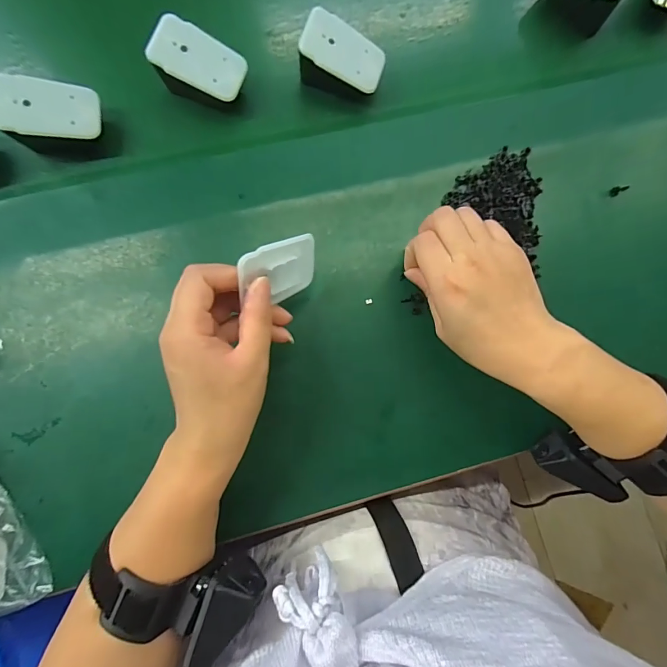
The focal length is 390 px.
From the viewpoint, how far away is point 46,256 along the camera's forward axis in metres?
0.297

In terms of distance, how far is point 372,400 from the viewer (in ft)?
1.028

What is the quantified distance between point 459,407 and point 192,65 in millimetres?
336

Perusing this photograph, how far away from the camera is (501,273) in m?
0.251

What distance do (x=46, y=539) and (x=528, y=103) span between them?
519mm

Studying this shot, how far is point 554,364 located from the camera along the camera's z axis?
0.242m

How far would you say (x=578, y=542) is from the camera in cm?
93.5

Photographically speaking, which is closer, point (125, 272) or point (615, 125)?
point (125, 272)

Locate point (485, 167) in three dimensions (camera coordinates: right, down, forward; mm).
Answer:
(129, -142, 331)

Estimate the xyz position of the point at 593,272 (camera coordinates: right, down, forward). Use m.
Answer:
(0.239, -0.056, 0.359)

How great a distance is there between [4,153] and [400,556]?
1.435ft

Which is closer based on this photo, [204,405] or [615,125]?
[204,405]

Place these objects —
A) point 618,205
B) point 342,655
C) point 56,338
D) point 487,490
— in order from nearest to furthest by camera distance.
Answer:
point 342,655
point 56,338
point 618,205
point 487,490

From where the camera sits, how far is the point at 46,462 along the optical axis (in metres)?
0.284

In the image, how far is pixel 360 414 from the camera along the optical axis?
311mm

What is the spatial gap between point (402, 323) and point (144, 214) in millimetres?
223

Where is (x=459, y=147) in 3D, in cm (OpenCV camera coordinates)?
(11.0, -16.1, 33.9)

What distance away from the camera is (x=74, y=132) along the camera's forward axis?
11.41 inches

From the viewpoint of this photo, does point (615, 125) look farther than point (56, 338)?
Yes

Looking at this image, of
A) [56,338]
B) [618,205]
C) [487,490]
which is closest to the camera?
[56,338]

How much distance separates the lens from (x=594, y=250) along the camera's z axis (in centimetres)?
35.4

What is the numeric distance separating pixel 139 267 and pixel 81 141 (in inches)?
4.05

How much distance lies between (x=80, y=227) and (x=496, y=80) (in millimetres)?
374
